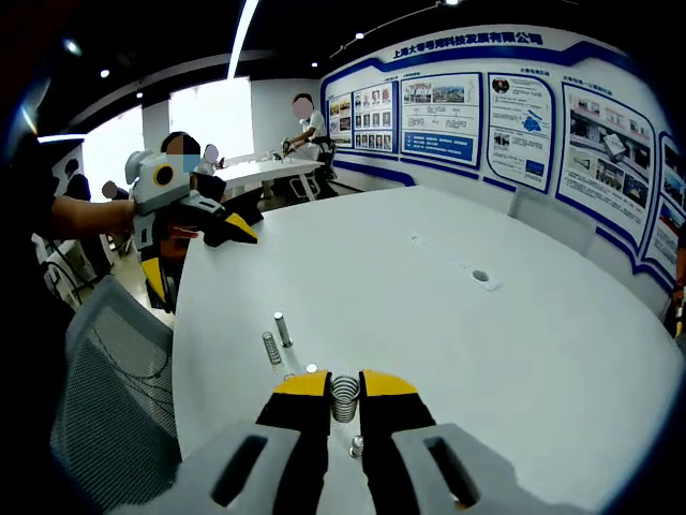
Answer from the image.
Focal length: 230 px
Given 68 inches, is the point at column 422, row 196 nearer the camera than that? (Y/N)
Y
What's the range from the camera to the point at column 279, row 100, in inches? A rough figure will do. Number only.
138
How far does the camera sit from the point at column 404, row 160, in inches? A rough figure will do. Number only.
105
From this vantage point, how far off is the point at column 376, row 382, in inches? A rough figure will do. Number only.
4
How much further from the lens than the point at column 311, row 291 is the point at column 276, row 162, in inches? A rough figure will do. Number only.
87
